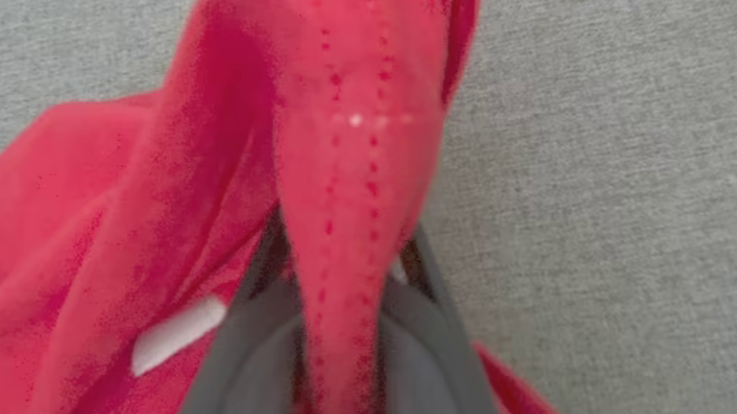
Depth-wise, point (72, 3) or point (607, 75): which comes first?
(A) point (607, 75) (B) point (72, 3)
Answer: (A) point (607, 75)
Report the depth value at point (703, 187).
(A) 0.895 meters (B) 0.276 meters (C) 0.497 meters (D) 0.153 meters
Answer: (D) 0.153 meters
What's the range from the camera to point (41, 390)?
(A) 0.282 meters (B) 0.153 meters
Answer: (B) 0.153 meters
